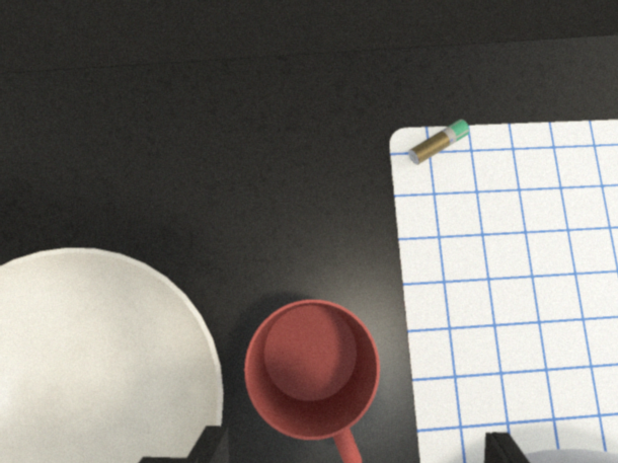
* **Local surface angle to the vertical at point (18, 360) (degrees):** 61
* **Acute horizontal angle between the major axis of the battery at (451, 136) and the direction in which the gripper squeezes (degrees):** 33
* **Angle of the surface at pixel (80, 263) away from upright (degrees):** 27
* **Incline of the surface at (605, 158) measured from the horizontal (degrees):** 0
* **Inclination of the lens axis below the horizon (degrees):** 79
